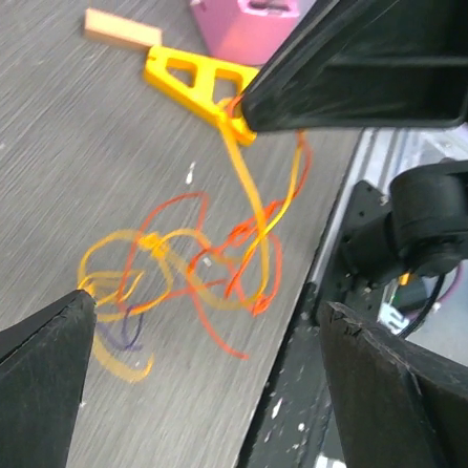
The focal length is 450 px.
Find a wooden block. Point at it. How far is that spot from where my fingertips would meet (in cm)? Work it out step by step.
Where the fingertips would meet: pixel (205, 309), depth ≈ 14.9 cm
Wooden block: pixel (114, 30), depth ≈ 44.0 cm
Forward = object depth − fingertip depth = 44.0 − 14.9 = 29.1 cm
Right of the fingertips ≈ -9.5 cm
Down from the fingertips ≈ -23.5 cm
Distance = √(forward² + right² + down²) = √(29.1² + (-9.5)² + (-23.5)²) = 38.6 cm
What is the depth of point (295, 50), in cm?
15.6
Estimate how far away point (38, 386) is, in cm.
10.1
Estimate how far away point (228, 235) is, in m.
0.431
